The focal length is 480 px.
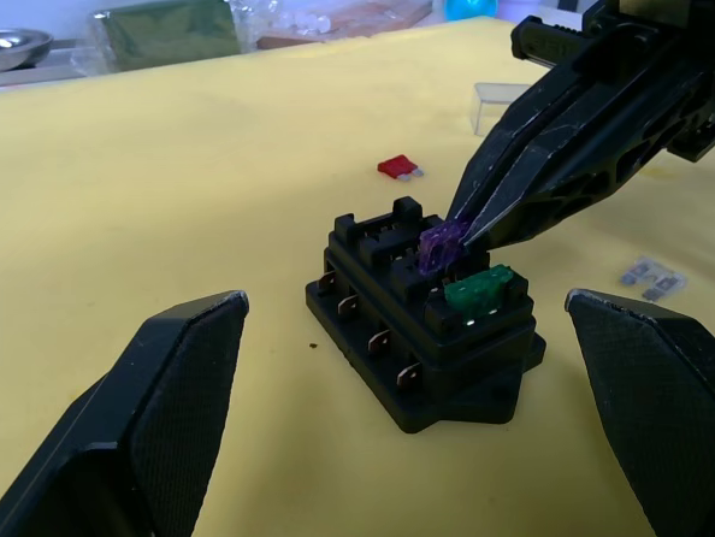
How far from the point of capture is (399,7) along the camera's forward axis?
616 millimetres

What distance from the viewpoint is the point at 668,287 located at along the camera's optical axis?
172mm

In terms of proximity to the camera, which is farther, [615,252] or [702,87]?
[615,252]

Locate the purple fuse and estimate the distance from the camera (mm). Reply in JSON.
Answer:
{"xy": [441, 242], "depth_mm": 123}

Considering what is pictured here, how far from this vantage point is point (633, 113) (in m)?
0.115

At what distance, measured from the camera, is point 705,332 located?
0.236 feet

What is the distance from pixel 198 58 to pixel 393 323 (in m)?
0.401

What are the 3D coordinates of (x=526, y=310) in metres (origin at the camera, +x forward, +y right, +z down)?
(0.125, 0.045, 0.011)

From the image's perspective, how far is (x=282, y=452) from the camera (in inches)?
4.84

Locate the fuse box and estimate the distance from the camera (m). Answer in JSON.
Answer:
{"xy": [423, 319], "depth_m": 0.122}

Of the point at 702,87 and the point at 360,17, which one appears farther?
the point at 360,17

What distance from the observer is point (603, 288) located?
17.4 cm

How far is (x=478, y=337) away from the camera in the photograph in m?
0.121

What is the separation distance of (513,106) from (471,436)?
9.2 cm

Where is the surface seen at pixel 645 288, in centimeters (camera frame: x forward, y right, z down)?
(17.2, 10.8, 0.7)

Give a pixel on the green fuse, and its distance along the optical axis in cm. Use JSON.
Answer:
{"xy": [479, 291], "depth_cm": 11.9}

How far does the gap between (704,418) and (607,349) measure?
1.04 inches

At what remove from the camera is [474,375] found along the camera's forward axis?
0.126 m

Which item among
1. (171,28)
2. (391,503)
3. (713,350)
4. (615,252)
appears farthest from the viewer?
(171,28)

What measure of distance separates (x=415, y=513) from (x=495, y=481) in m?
0.022
